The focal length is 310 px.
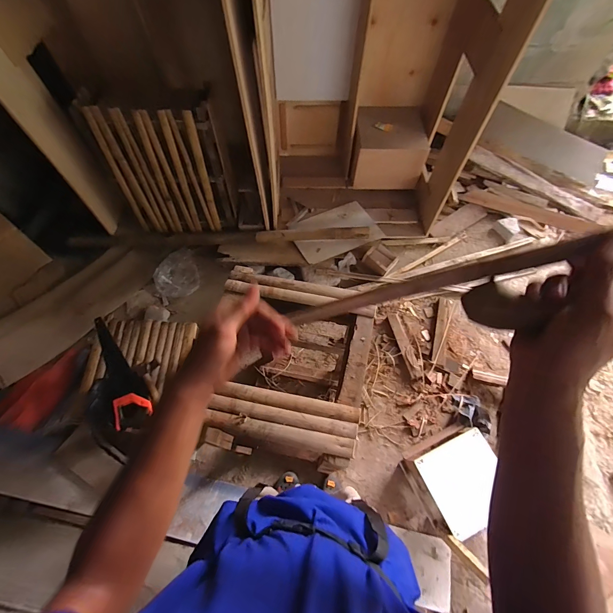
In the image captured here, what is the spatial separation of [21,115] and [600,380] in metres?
2.921

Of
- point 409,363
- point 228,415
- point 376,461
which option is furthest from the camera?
point 409,363

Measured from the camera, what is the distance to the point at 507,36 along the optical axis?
3.556 feet

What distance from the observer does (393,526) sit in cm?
126.4

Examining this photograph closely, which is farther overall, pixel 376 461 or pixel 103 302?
pixel 103 302

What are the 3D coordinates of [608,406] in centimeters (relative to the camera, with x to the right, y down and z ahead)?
(144.4, 47.8, 147.9)

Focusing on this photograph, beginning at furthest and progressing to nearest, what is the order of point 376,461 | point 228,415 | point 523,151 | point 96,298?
point 523,151, point 96,298, point 376,461, point 228,415

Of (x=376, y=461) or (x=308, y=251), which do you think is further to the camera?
(x=308, y=251)

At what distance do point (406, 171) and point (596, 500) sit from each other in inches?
70.92

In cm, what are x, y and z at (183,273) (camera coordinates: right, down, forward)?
(-69.4, -18.5, 174.6)

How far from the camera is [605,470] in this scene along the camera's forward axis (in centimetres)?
135.0

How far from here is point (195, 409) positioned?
13.61 inches

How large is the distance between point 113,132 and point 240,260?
30.37 inches

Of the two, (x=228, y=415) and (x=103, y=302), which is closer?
(x=228, y=415)

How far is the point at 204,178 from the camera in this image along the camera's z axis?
4.918ft

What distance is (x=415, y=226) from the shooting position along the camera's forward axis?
6.112 feet

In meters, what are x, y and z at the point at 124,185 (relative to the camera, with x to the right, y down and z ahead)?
(-0.911, -0.606, 1.553)

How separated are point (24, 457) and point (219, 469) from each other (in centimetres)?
80.4

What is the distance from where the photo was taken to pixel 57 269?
1.649 meters

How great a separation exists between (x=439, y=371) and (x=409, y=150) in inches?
48.84

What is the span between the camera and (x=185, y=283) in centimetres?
175.4

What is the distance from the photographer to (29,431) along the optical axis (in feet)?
4.473

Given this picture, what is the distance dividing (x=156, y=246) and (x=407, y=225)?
1478mm
